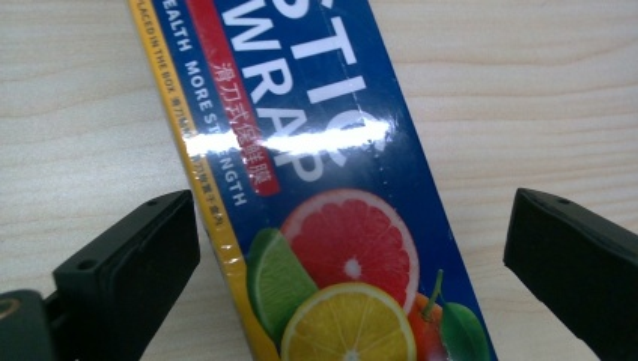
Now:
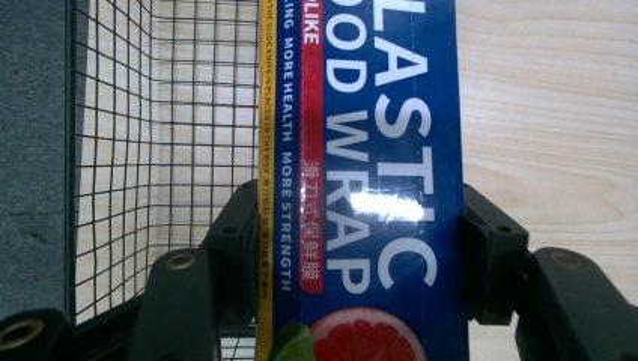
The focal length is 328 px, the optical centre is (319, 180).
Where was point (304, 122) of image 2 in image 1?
moved
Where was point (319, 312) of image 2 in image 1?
moved
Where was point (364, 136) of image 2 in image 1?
moved
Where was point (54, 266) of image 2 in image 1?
out of view
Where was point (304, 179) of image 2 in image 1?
moved
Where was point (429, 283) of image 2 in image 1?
moved
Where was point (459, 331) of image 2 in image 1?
on the gripper
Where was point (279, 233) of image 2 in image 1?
moved
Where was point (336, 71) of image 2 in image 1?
out of view
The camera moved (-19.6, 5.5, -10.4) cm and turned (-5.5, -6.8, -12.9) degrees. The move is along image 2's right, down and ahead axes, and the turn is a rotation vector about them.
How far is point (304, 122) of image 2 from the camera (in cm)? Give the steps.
Same point in image 1: it moved, so can't triangulate
Depth by eye ≈ 7.8 cm
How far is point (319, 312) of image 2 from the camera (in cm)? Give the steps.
Same point in image 1: it moved, so can't triangulate
Depth by eye ≈ 7.3 cm
